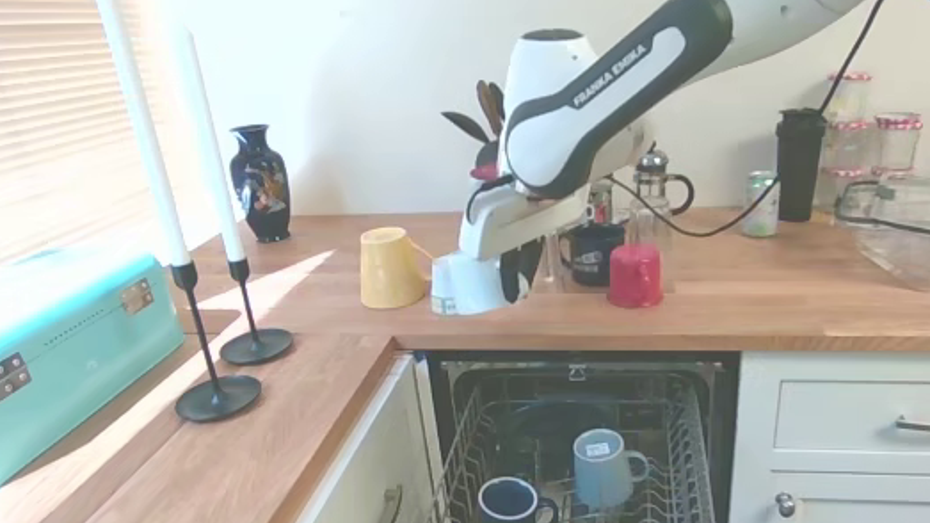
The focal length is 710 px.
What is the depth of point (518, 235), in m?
0.866
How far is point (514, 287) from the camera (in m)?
0.931
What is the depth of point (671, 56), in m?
0.578
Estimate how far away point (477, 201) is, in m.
0.803
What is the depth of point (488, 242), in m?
0.829
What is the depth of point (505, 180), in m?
0.822
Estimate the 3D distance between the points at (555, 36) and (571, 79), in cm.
4.8
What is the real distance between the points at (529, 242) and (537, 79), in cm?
23.1
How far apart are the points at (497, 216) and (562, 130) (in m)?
0.188
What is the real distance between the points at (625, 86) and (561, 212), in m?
0.314
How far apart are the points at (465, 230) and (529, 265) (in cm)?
13.3
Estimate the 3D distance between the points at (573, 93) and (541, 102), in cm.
4.0
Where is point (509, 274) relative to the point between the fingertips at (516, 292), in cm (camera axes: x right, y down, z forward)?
-1.0, -2.3, -3.5
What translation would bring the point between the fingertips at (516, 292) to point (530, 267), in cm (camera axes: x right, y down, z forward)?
1.9, -3.3, -2.6
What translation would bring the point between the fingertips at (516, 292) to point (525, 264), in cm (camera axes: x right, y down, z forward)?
1.2, -3.8, -2.6
